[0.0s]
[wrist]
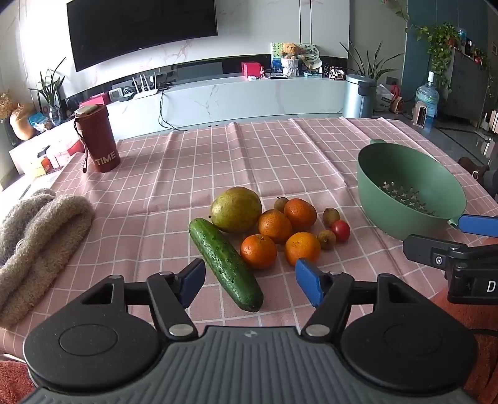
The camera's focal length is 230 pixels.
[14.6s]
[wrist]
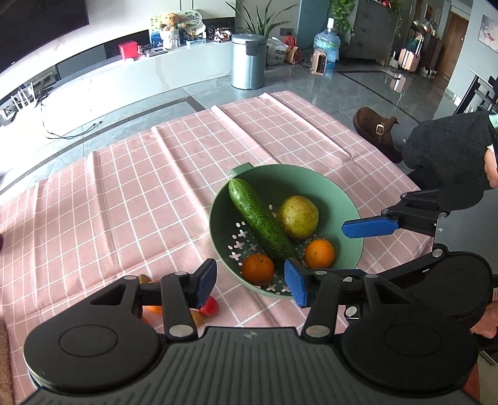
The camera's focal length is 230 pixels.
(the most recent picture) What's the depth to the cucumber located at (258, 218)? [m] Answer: 0.29 meters.
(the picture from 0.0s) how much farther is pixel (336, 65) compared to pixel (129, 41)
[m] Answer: 0.51 meters.
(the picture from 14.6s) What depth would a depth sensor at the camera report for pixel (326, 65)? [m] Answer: 1.88 meters.
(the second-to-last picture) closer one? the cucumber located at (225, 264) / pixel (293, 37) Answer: The cucumber located at (225, 264).
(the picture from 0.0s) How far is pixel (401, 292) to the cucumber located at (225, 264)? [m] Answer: 0.19 meters.
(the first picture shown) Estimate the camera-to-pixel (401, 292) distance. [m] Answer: 0.07 meters.
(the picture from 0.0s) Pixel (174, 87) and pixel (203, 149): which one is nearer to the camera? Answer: Pixel (203, 149).
